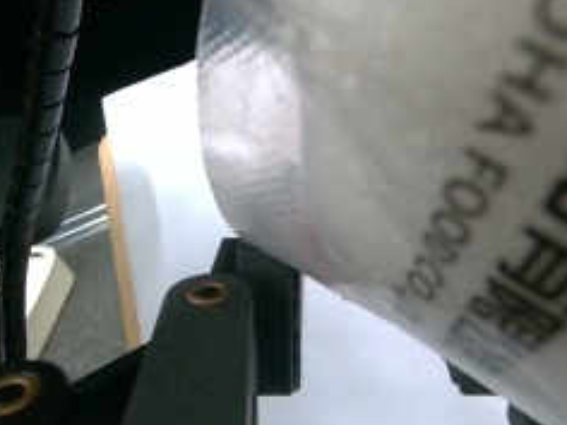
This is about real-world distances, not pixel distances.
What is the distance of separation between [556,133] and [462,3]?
0.52 inches

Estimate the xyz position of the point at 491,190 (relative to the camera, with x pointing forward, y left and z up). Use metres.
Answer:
(0.047, -0.019, 0.002)

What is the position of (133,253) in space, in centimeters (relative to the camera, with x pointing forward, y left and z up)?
(29.4, 8.2, -2.2)

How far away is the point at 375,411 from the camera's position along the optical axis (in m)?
0.21

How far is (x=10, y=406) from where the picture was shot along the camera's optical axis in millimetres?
66

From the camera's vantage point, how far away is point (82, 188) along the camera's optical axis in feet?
4.71

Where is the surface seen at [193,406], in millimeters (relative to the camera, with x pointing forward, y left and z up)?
(61, 10, -22)

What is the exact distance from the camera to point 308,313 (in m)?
0.24

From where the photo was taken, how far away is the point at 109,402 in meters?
0.08

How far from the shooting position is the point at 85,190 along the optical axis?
1.43m

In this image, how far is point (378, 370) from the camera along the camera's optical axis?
21.5 cm

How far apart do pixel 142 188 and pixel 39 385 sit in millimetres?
262

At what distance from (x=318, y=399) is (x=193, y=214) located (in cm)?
12.9

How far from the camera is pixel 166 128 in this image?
349mm

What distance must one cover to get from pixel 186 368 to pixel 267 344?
1.08 inches

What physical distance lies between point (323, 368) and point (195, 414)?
171 mm

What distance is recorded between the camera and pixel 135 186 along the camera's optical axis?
0.33m
